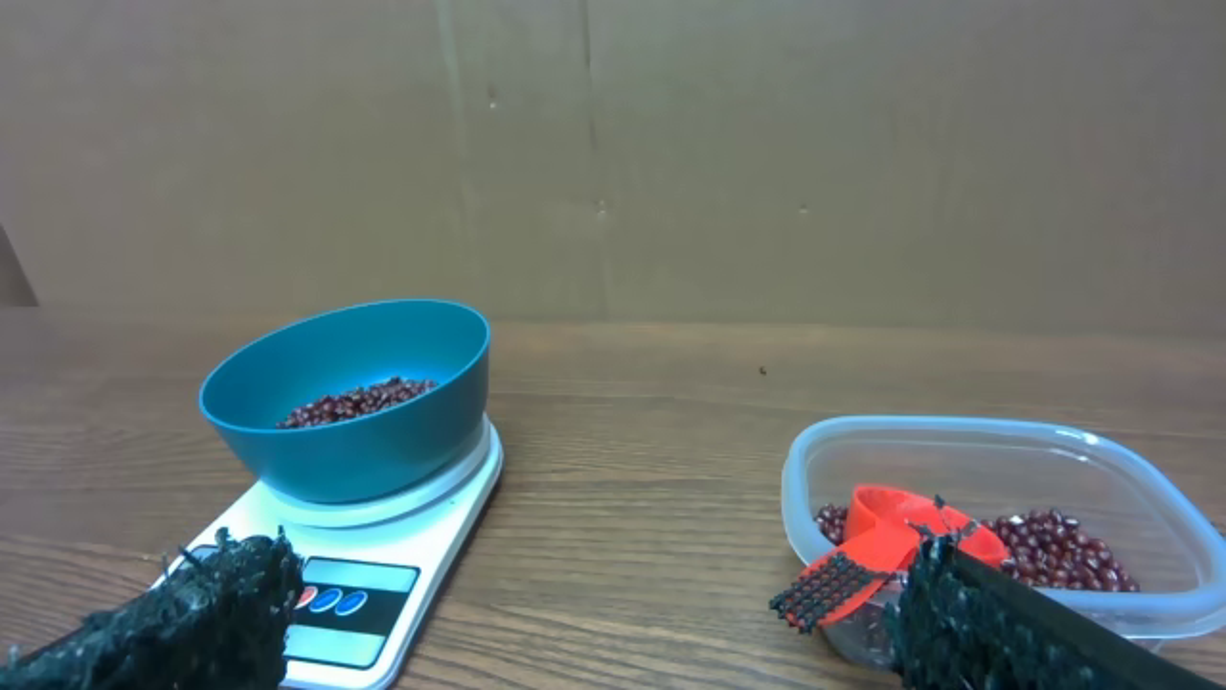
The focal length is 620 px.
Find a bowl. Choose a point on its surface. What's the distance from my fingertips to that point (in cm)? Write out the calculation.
Where the fingertips would meet: at (606, 570), depth ≈ 9.5 cm
Bowl: at (345, 401), depth ≈ 42.3 cm
Ahead = object depth − fingertip depth = 42.3 − 9.5 = 32.8 cm
Right of the fingertips ≈ -17.9 cm
Down from the fingertips ≈ 0.6 cm
Total distance = √(ahead² + right² + down²) = √(32.8² + (-17.9)² + 0.6²) = 37.4 cm
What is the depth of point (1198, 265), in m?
0.514
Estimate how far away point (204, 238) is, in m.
0.746
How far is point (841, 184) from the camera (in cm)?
55.4
